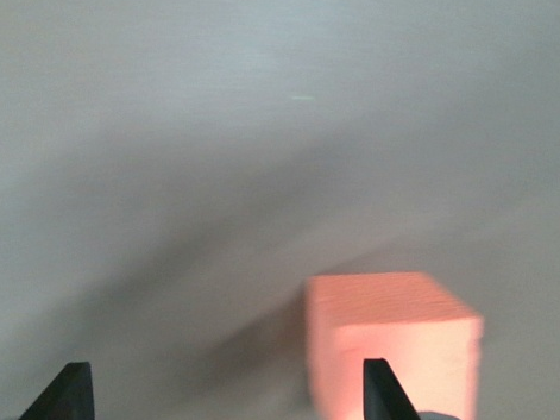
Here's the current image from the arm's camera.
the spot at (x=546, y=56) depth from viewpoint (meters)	0.23
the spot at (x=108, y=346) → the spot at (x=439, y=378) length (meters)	0.16
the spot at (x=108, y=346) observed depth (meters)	0.23
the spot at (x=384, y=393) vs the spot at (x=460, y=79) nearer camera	spot at (x=384, y=393)
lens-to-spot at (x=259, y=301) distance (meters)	0.24
